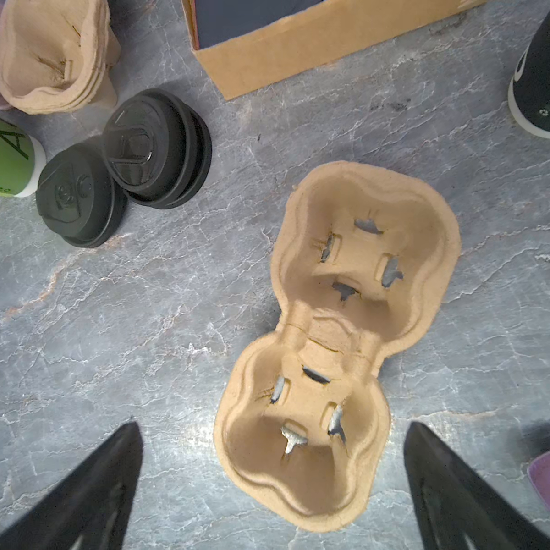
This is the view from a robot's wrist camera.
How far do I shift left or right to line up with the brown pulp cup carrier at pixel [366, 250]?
73mm right

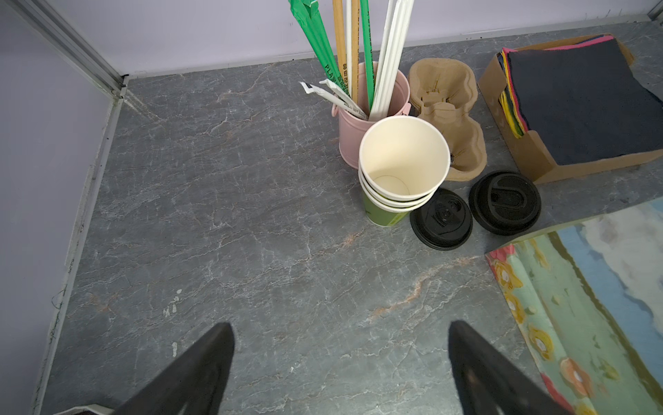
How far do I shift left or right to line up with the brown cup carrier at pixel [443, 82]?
195mm right

